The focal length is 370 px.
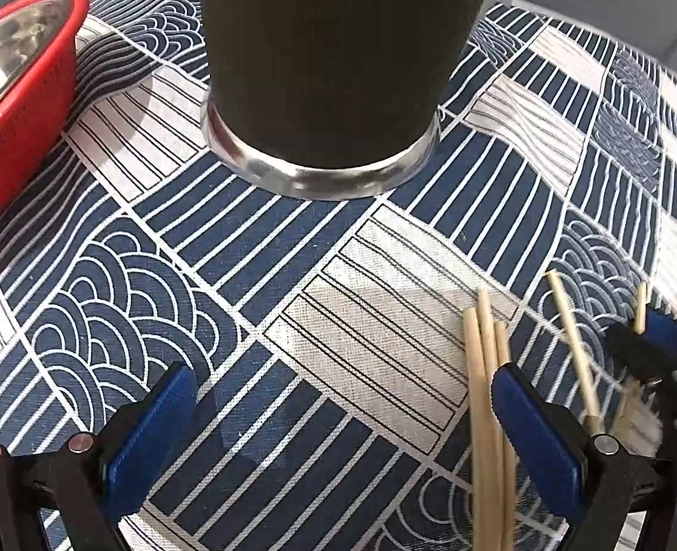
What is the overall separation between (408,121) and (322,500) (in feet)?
0.45

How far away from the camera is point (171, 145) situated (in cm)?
14.9

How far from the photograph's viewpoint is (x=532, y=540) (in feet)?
0.34

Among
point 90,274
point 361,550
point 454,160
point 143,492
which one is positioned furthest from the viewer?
point 454,160

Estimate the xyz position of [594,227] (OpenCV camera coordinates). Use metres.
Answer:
(0.138, -0.025, 0.162)

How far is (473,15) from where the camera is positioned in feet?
0.30

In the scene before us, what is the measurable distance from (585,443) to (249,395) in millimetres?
101

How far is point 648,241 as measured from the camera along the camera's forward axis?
0.17 metres

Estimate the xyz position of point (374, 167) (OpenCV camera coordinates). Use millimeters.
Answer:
(15, -43, 144)

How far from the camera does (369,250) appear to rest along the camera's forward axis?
140mm

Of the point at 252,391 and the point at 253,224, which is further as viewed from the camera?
the point at 253,224

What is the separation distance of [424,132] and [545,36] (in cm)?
22.7

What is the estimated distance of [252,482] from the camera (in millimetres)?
105

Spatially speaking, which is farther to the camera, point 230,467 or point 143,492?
point 230,467

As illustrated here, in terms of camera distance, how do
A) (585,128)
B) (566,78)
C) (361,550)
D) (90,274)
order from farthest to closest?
(566,78), (585,128), (90,274), (361,550)

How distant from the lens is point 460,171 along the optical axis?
16.1cm

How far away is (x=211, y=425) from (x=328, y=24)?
0.13 m

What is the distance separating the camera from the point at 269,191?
5.72 inches

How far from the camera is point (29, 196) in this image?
0.424 feet

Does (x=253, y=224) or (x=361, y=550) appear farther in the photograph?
(x=253, y=224)

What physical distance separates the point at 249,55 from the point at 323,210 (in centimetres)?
6.7

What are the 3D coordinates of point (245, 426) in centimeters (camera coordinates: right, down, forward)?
(-3.1, 5.0, 11.2)

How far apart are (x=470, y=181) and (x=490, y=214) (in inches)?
0.73
